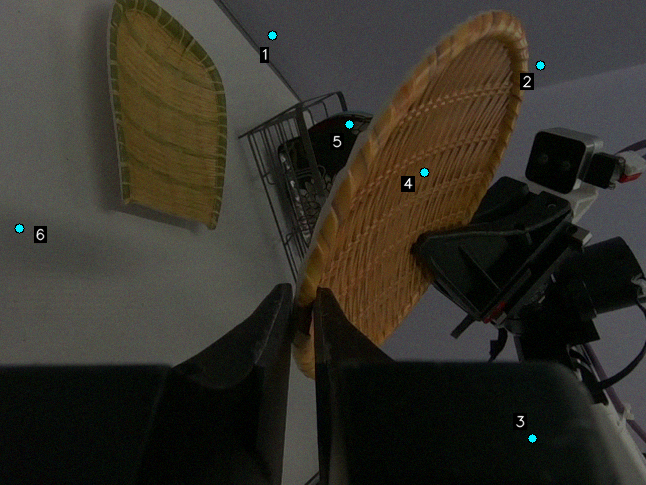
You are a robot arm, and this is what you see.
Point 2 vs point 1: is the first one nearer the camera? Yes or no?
No.
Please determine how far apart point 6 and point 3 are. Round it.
My estimate is 0.32 metres.
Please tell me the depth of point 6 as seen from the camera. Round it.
Looks like 0.26 metres.
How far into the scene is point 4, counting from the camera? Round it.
That's 0.19 metres.
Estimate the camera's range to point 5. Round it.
The depth is 0.59 metres.
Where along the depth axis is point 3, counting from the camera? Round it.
Looks like 0.03 metres.
